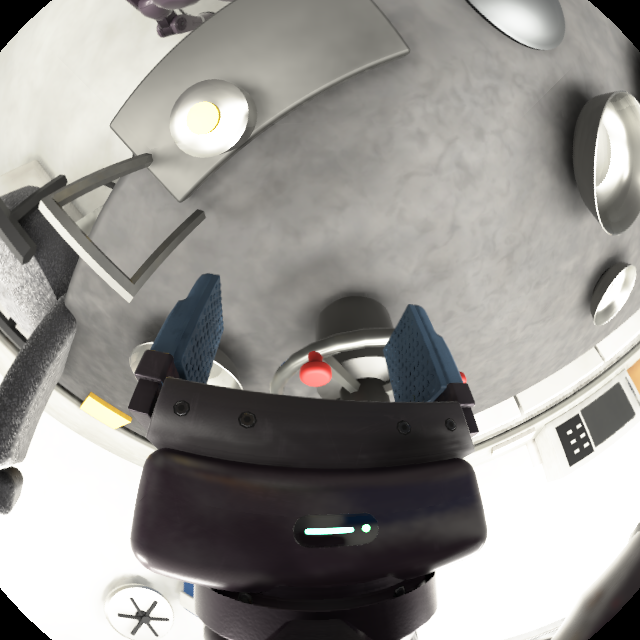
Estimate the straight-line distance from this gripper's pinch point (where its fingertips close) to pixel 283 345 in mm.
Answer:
286

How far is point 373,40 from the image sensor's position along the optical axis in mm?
116

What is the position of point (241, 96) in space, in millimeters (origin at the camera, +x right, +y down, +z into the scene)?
(-59, -169, 131)

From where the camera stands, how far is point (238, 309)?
1.159 ft

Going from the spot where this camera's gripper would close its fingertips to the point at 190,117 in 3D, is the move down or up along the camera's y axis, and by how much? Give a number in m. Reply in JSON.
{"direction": "up", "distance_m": 0.153}

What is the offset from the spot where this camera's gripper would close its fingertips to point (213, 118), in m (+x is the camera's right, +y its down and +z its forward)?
(-0.076, -0.150, 0.003)

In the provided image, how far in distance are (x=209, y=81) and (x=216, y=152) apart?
6.4 centimetres

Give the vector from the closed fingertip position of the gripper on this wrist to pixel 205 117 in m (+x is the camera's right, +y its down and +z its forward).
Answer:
(-0.082, -0.151, 0.001)

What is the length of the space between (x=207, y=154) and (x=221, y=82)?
6.3 cm

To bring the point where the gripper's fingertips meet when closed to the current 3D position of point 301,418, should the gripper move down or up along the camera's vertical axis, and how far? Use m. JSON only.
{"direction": "down", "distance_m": 0.027}

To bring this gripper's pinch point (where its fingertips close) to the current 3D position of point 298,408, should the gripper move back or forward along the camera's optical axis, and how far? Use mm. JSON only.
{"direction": "back", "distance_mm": 67}

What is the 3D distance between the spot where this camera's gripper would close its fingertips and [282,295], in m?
0.215

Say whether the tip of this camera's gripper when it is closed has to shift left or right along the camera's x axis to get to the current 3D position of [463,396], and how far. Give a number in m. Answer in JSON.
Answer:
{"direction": "right", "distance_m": 0.060}

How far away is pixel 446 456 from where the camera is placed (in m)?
0.059

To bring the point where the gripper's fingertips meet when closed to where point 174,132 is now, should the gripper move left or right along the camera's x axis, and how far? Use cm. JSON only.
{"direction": "left", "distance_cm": 11.5}

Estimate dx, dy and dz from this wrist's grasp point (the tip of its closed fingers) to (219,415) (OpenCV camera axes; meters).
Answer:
(-0.021, 0.026, -0.074)

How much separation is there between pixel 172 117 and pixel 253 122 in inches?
2.78

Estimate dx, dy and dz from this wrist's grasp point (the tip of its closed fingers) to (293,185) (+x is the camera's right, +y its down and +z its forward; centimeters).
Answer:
(-2.4, -14.0, 10.8)

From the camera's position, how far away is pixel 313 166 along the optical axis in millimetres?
225

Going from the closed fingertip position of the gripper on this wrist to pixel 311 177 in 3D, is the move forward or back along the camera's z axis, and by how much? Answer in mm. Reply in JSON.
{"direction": "forward", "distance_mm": 102}
